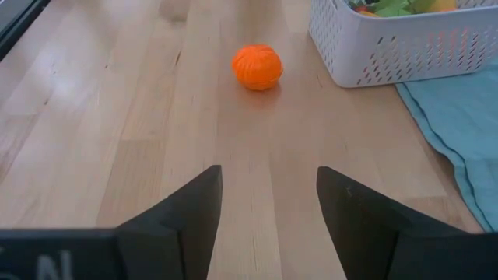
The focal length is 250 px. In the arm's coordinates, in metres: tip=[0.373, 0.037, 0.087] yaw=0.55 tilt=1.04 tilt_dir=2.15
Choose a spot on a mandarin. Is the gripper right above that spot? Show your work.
Mandarin: pixel (258, 66)
Going straight down, the gripper lands at: (269, 246)
Error right in the picture ≈ -0.003 m
Error up in the picture ≈ 0.161 m
Picture right, in the arm's axes = (cos(yaw), sin(yaw)) = (cos(0.55), sin(0.55)) = (0.853, 0.523)
Picture up, in the arm's axes = (-sin(yaw), cos(yaw)) = (-0.523, 0.853)
Move = error right × picture right + error up × picture up = -0.003 × (0.853, 0.523) + 0.161 × (-0.523, 0.853) = (-0.087, 0.136) m
Goal = tip + move = (0.373, 0.037) + (-0.087, 0.136) = (0.286, 0.173) m
Length of the move = √((-0.087)² + 0.136²) = 0.161 m
Lined up (within 0.02 m)? 0.161 ≥ 0.02, so no
